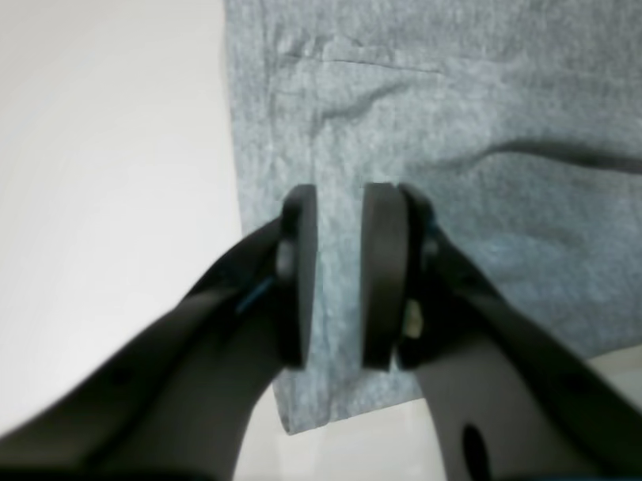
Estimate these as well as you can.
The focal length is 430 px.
depth of point (198,241)
Tell me briefly. It's about 19.7 centimeters away.
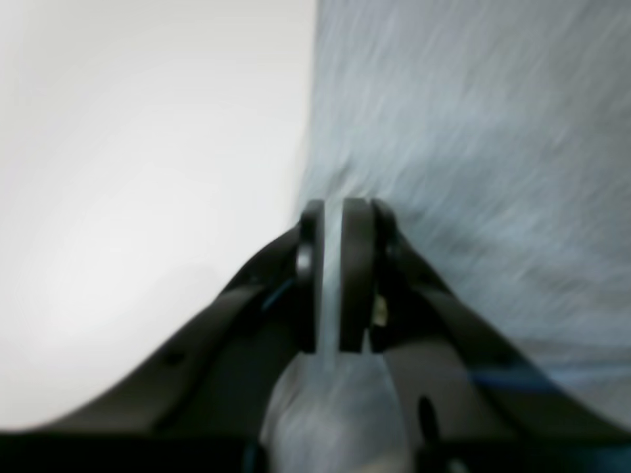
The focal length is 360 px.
depth of point (175,216)
Tell me briefly. It's about 20.1 centimeters away.
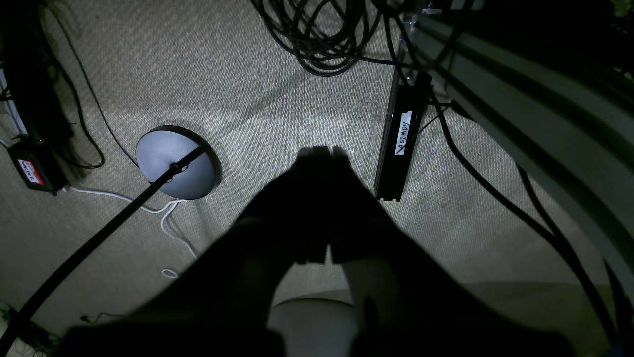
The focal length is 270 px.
depth of point (284,33)
Tell me briefly. It's about 42.7 centimeters away.
